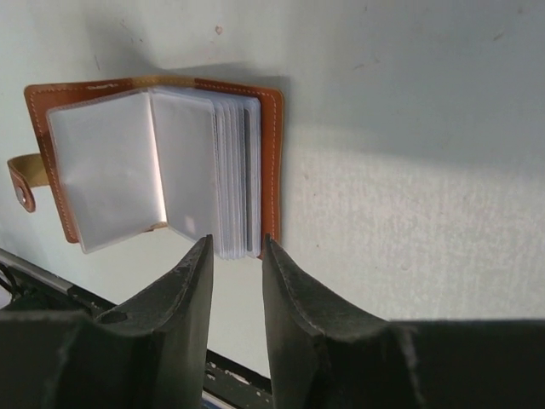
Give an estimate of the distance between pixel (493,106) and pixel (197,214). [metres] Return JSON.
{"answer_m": 0.152}
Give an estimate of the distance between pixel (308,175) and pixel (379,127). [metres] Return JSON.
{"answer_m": 0.044}
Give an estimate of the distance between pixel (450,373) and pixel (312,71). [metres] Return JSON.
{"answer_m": 0.156}
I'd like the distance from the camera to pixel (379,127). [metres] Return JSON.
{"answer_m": 0.165}
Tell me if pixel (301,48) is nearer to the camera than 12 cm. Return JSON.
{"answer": false}
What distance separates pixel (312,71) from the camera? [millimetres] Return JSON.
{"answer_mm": 169}
